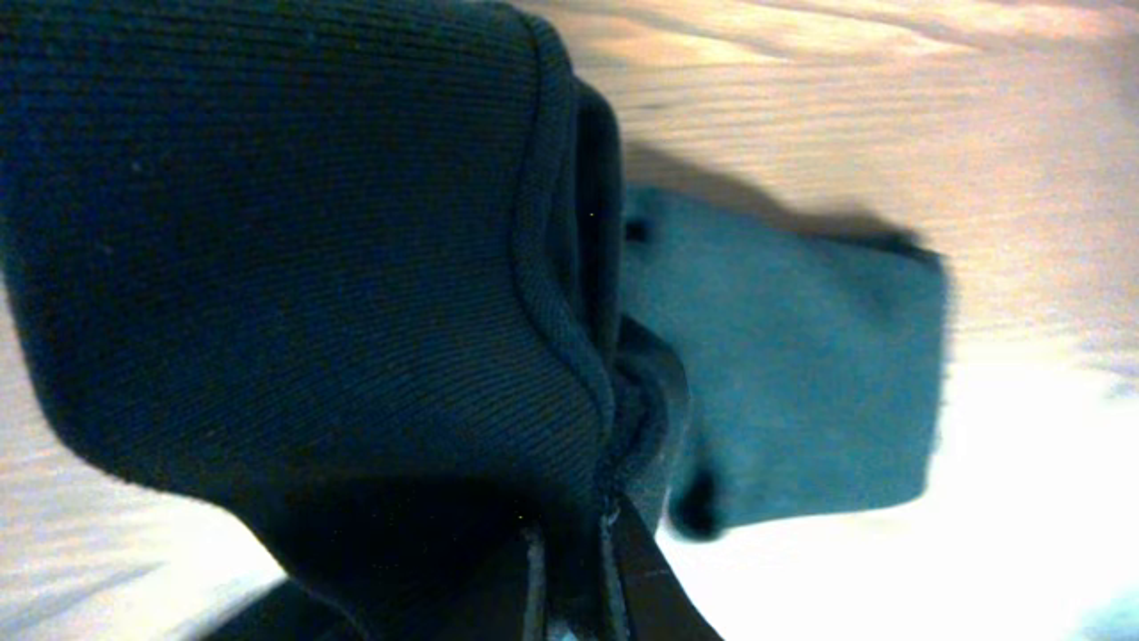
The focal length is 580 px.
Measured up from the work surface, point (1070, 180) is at 0.0 centimeters.
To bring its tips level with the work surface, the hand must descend 15.6 centimeters.
